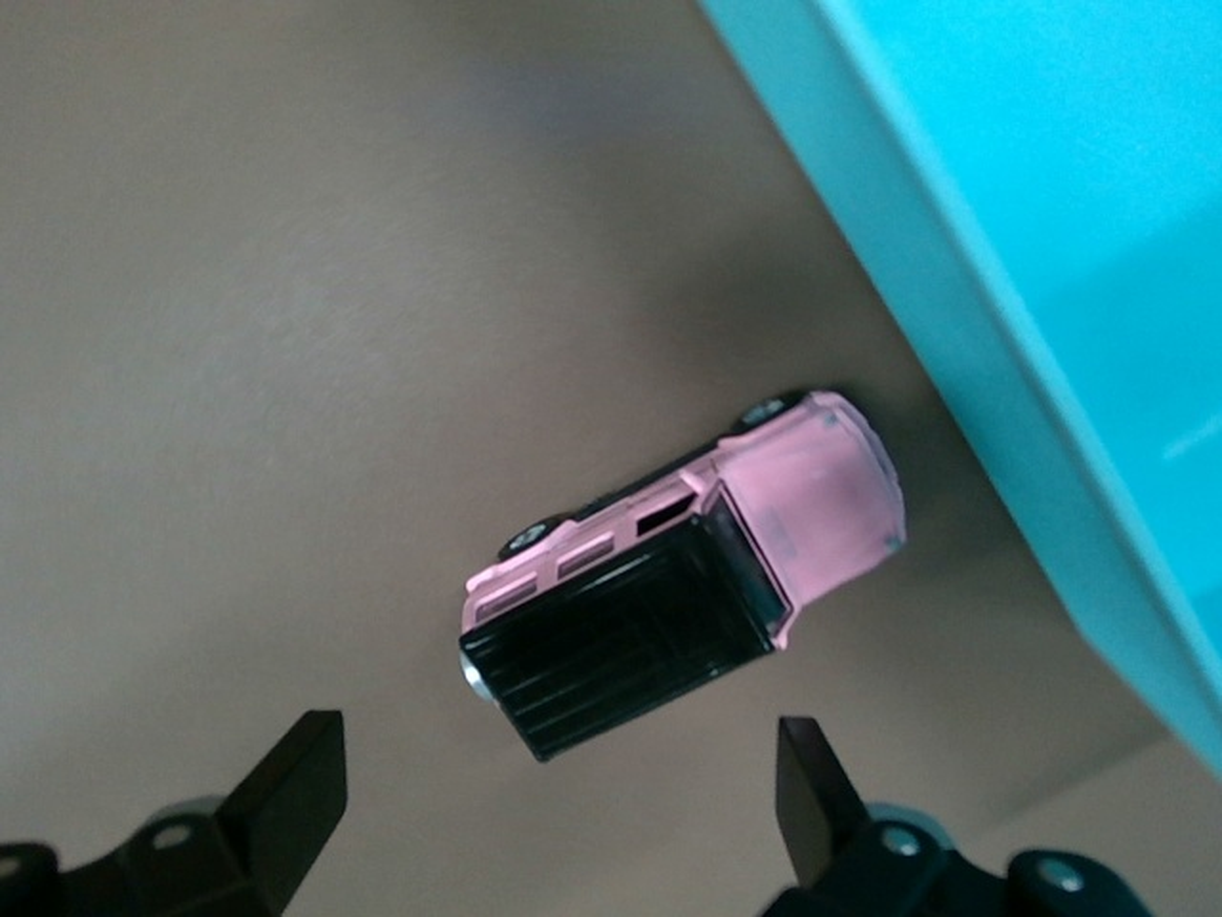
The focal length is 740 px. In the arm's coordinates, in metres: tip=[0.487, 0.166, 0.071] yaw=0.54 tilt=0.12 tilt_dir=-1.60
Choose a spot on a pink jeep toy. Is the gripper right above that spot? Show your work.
Pink jeep toy: pixel (634, 597)
Spot straight below the gripper: (579, 671)
Error right in the image ≈ 0.015 m
Error up in the image ≈ 0.020 m
Image right, in the arm's axes = (cos(yaw), sin(yaw)) = (cos(0.54), sin(0.54)) = (0.858, 0.514)
Image up, in the arm's axes = (-sin(yaw), cos(yaw)) = (-0.514, 0.858)
Move = error right · image right + error up · image up = 0.015 · (0.858, 0.514) + 0.020 · (-0.514, 0.858) = (0.003, 0.025) m
New position = tip + move = (0.487, 0.166) + (0.003, 0.025) = (0.490, 0.191) m
Length of the move = √(0.003² + 0.025²) = 0.025 m
Lined up (within 0.02 m)? 0.025 ≥ 0.02, so no
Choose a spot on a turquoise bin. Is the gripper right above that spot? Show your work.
Turquoise bin: pixel (1012, 157)
Spot straight below the gripper: (579, 671)
Error right in the image ≈ 0.117 m
Error up in the image ≈ 0.131 m
Image right, in the arm's axes = (cos(yaw), sin(yaw)) = (cos(0.54), sin(0.54)) = (0.858, 0.514)
Image up, in the arm's axes = (-sin(yaw), cos(yaw)) = (-0.514, 0.858)
Move = error right · image right + error up · image up = 0.117 · (0.858, 0.514) + 0.131 · (-0.514, 0.858) = (0.033, 0.173) m
New position = tip + move = (0.487, 0.166) + (0.033, 0.173) = (0.520, 0.339) m
Length of the move = √(0.033² + 0.173²) = 0.176 m
Lined up (within 0.02 m)? 0.176 ≥ 0.02, so no
